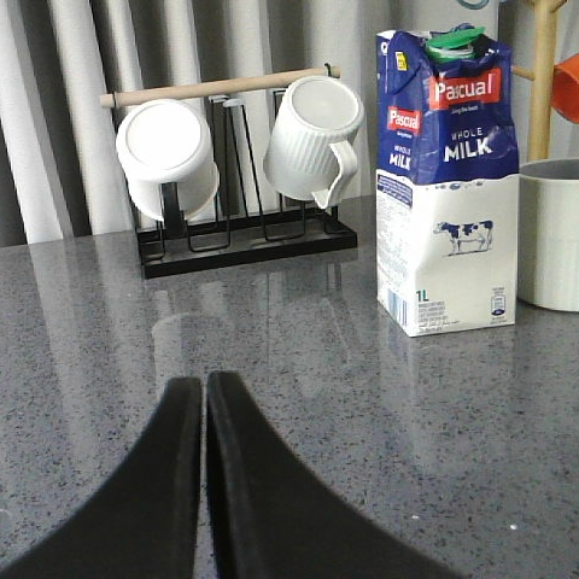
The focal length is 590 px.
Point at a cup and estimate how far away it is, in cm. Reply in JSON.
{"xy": [309, 163], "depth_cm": 55.3}
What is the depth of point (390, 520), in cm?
27.0
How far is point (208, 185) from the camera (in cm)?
57.2
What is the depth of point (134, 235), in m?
0.744
